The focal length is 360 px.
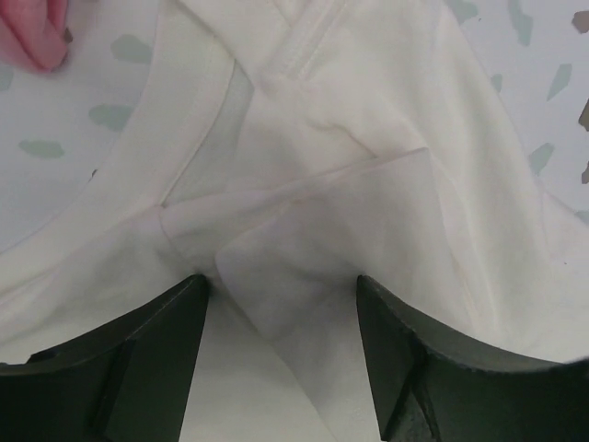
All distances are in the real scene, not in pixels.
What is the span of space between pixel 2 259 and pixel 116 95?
83mm

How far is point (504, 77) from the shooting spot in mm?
143

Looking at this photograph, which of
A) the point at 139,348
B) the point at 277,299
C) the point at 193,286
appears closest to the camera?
the point at 139,348

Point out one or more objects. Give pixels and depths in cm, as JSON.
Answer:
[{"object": "collar", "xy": [304, 51], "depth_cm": 13.7}]

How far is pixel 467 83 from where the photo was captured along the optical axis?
0.14 m

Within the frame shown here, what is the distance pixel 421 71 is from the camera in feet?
0.46

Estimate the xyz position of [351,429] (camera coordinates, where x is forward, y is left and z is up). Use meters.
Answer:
(0.166, -0.024, -0.096)

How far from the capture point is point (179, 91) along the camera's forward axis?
5.43 inches

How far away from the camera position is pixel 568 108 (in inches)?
5.77

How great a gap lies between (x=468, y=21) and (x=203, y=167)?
0.12m

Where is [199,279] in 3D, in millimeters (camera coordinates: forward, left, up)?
(137, 39, -21)

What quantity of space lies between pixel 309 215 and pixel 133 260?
73 millimetres

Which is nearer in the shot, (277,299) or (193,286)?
(193,286)

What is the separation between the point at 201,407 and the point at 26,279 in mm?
92

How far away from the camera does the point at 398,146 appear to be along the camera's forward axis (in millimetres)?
143

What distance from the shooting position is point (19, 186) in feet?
0.47

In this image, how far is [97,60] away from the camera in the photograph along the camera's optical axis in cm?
13.4

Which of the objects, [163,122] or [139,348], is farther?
[163,122]
